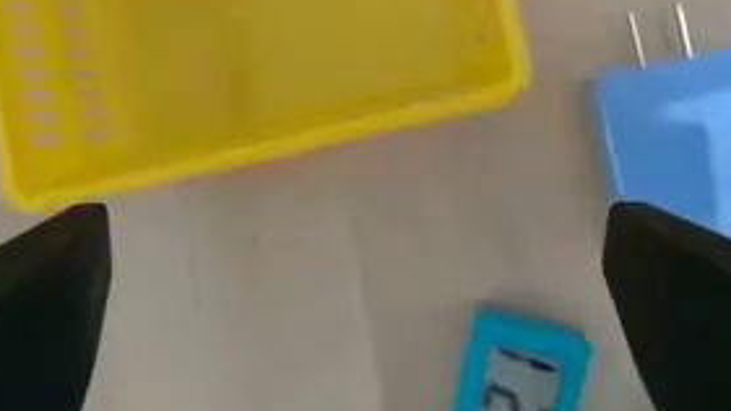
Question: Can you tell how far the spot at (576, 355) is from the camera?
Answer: About 26.2 centimetres.

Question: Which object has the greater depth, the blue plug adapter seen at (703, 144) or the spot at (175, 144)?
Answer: The spot at (175, 144).

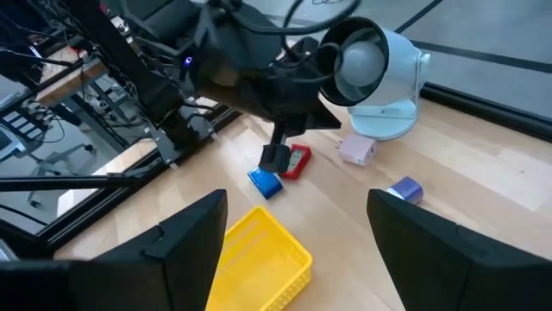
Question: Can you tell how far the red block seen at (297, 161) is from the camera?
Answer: About 46.7 centimetres.

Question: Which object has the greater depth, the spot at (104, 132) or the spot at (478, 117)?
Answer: The spot at (104, 132).

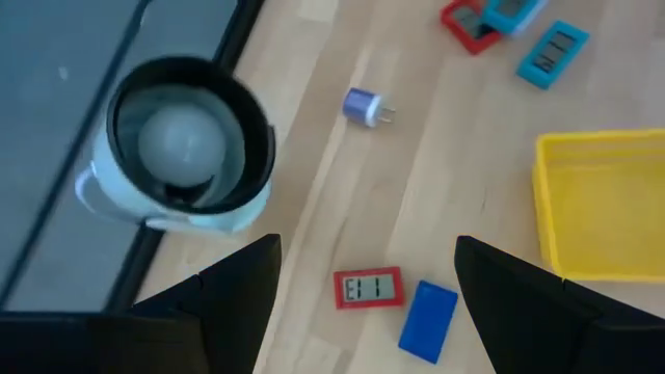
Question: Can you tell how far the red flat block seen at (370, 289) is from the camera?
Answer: About 30.9 centimetres.

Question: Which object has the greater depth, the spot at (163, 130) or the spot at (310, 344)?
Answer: The spot at (310, 344).

